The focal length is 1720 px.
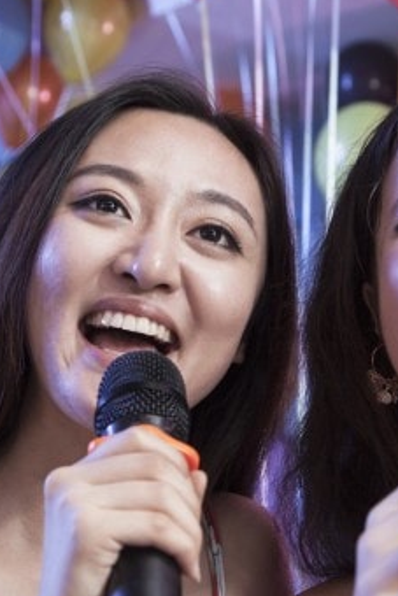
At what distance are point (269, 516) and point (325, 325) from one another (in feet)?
0.69

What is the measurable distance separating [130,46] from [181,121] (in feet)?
15.6

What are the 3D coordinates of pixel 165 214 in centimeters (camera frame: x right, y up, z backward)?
(-3, 8, -158)

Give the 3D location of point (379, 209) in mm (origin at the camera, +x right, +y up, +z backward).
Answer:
(175, 85, -1658)

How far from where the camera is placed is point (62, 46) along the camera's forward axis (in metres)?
5.25

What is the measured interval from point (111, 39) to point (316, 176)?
85cm

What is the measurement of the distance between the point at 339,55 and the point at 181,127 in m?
3.92

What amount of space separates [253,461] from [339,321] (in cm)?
19

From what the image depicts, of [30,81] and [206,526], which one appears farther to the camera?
[30,81]

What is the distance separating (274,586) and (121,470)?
2.21 feet

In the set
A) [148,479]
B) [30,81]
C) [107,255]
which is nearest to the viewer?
[148,479]

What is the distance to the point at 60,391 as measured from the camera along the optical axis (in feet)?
4.97

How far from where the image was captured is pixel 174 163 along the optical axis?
1628mm

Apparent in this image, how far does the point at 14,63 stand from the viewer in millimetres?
5393

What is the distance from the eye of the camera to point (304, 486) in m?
1.73

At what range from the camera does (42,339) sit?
1564 millimetres

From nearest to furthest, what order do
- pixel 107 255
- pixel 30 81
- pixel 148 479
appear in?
pixel 148 479 → pixel 107 255 → pixel 30 81

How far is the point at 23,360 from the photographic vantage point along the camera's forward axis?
1.66 meters

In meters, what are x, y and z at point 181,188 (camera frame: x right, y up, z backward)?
(-0.02, 0.10, -1.61)

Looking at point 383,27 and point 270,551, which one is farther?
point 383,27

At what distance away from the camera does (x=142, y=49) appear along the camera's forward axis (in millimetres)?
6424

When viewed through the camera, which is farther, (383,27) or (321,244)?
(383,27)

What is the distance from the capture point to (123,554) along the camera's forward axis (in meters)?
1.05
